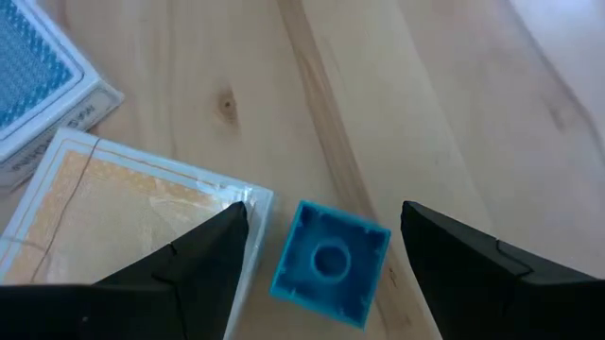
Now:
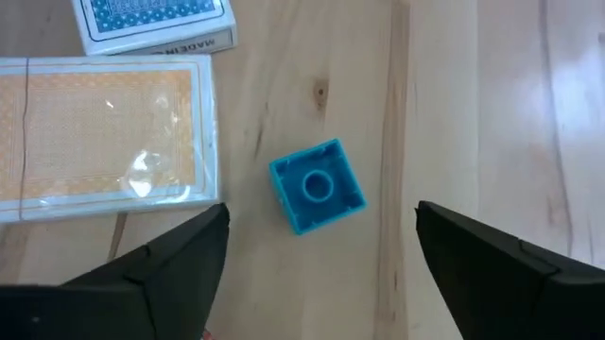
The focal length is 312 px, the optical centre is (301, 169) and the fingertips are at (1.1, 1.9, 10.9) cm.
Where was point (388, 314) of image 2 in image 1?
[399, 320]
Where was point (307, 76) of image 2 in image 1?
[208, 97]
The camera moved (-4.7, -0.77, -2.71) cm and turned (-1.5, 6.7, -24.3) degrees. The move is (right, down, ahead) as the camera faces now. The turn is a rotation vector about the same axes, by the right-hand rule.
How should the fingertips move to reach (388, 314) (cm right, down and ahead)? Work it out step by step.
Same point in image 1: (399, 320)
Lens distortion: small
Without the rotation = (399, 320) rotated by (1.5, -6.7, 24.3) degrees = (294, 326)
Shift in x = 294 − 388 = -94 px
Pixels from centre = 294 − 301 = -7 px
Depth = (focal length × move right − pixels from centre × move ahead) ÷ shift = (312 × (-4.7) − (-7) × (-2.71)) ÷ (-94) = (-1466.4 − 18.97) ÷ (-94) = -1485.37 ÷ (-94) = 15.8 cm
Right of the camera = (x − centre x) × depth ÷ focal length = (388 − 301) × 15.8 ÷ 312 = 4.4 cm
Down from the camera = (y − centre y) × depth ÷ focal length = (314 − 169) × 15.8 ÷ 312 = 7.3 cm
From the fingertips = (right, down, depth) − fingertips = (4.4, 7.3, 15.8) − (1.1, 1.9, 10.9) = (3.3, 5.4, 4.9) cm
Would closing now pinch that exact spot? no
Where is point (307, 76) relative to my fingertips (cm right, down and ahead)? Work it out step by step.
Same point in image 1: (208, 97)
Lens distortion: small
Without the rotation = (208, 97) rotated by (1.5, -6.7, 24.3) degrees = (209, 45)
Shift in x = 209 − 307 = -98 px
Pixels from centre = 209 − 301 = -92 px
Depth = (focal length × move right − pixels from centre × move ahead) ÷ shift = (312 × (-4.7) − (-92) × (-2.71)) ÷ (-98) = (-1466.4 − 249.32) ÷ (-98) = -1715.72 ÷ (-98) = 17.5 cm
Right of the camera = (x − centre x) × depth ÷ focal length = (307 − 301) × 17.5 ÷ 312 = 0.3 cm
Down from the camera = (y − centre y) × depth ÷ focal length = (76 − 169) × 17.5 ÷ 312 = -5.2 cm
From the fingertips = (right, down, depth) − fingertips = (0.3, -5.2, 17.5) − (1.1, 1.9, 10.9) = (-0.8, -7.1, 6.6) cm
Would closing now pinch that exact spot? no
